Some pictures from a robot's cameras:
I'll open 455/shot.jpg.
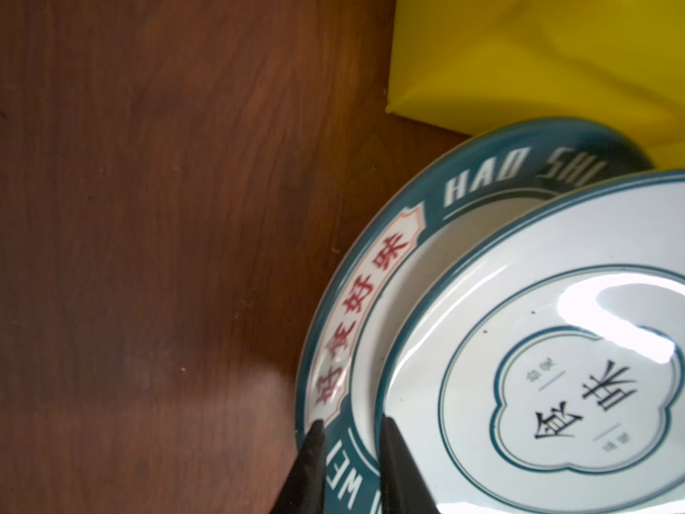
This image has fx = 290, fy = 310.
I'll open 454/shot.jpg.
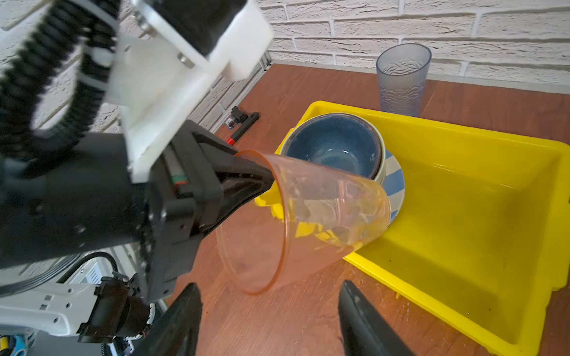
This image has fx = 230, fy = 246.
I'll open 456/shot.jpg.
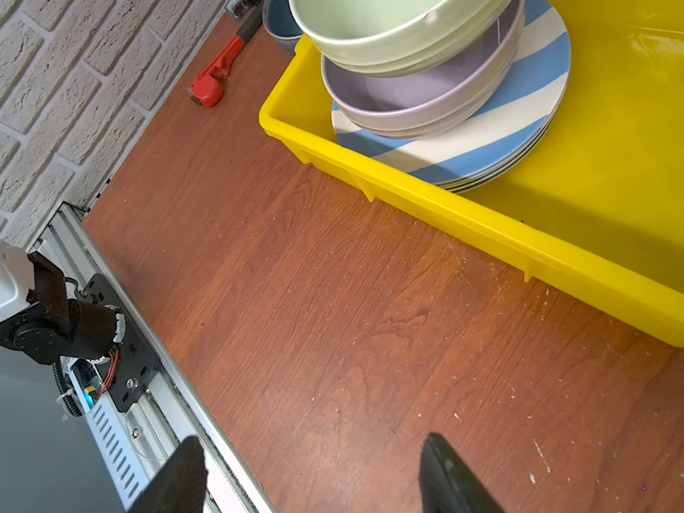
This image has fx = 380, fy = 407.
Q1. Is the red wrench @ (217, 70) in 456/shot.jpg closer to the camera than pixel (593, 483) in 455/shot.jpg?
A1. no

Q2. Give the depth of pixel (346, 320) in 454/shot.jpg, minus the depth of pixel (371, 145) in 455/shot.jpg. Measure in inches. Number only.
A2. -1.9

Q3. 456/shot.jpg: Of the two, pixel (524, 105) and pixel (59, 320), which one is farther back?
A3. pixel (59, 320)

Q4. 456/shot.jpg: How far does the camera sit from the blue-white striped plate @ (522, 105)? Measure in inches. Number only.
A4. 11.9

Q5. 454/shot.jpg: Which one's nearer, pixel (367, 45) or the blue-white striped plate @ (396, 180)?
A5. blue-white striped plate @ (396, 180)

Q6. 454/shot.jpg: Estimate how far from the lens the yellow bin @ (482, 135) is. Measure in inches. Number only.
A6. 13.1

